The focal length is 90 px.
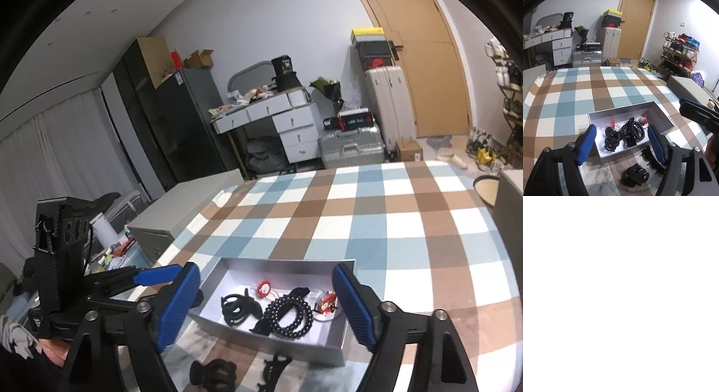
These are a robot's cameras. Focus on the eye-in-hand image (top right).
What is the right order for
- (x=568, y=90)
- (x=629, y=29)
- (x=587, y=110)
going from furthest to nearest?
(x=629, y=29)
(x=568, y=90)
(x=587, y=110)

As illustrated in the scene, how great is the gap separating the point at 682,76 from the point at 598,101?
1.51m

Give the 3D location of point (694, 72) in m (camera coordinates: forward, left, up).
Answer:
(1.090, -1.153, 0.430)

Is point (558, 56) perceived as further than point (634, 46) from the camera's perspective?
No

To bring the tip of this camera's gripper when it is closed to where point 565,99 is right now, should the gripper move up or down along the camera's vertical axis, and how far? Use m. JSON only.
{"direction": "up", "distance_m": 0.040}

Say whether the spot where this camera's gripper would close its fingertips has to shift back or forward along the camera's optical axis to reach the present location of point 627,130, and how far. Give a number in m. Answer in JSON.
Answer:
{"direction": "forward", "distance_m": 0.088}

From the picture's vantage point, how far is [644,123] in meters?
0.25

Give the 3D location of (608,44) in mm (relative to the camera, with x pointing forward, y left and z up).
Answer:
(1395, 216, 915)

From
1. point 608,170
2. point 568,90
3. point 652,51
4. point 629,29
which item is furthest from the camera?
point 652,51

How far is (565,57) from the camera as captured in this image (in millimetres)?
1268

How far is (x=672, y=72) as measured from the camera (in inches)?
54.40

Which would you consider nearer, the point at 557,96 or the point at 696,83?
the point at 557,96

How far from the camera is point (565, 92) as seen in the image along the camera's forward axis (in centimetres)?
30.9

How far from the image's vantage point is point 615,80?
1.401ft

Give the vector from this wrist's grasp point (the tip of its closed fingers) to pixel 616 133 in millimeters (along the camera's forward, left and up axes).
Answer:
(50, 10, -29)

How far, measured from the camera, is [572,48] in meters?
1.29

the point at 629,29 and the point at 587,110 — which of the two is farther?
the point at 629,29

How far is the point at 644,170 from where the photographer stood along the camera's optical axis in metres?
0.14

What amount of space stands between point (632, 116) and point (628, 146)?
87 millimetres

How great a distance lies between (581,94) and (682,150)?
0.33m

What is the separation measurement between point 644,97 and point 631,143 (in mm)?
212

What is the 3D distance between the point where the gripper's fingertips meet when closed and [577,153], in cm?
7.8

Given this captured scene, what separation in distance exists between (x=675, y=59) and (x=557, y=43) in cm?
197.9

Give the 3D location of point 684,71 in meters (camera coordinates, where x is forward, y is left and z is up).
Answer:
(1.268, -1.082, 0.471)

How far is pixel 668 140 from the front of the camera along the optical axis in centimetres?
22.6

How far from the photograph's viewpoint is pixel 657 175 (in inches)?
5.74

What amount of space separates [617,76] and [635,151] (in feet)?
1.20
